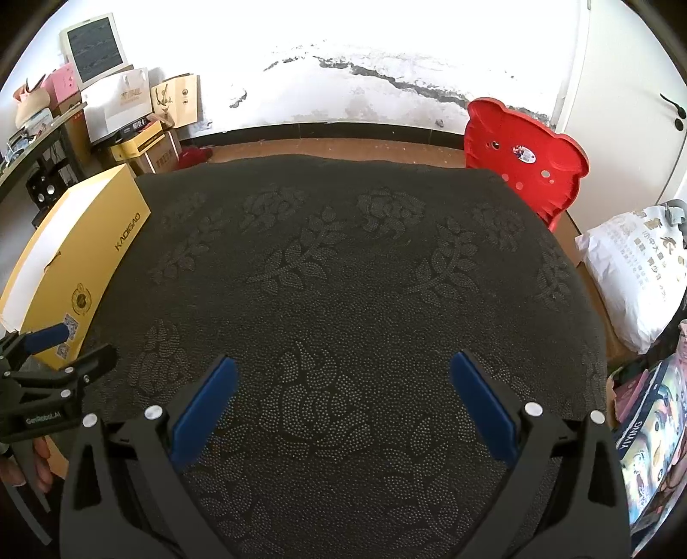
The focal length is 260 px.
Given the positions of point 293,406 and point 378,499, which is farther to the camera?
point 293,406

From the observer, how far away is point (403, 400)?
0.199m

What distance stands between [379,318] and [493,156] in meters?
0.570

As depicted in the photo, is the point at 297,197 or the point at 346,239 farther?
the point at 297,197

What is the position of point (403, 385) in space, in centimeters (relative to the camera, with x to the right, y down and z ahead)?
(4.9, 8.7, 20.7)

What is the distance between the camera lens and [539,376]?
0.653ft

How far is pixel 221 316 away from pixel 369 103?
1.477 metres

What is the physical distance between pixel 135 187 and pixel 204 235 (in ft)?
0.562

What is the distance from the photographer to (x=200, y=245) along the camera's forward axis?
0.305 meters

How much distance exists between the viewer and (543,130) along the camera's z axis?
1.170 feet

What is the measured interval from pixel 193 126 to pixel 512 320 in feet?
6.468

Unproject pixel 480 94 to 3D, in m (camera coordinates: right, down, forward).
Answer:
(0.780, -1.077, 1.084)

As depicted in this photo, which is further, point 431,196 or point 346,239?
point 431,196

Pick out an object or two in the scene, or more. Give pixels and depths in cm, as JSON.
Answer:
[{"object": "red chair", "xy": [528, 168], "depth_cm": 46.8}]

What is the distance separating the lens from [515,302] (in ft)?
0.823

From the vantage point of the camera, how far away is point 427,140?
138.4cm

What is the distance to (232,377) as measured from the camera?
0.105 metres

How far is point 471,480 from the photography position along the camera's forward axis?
0.151 meters
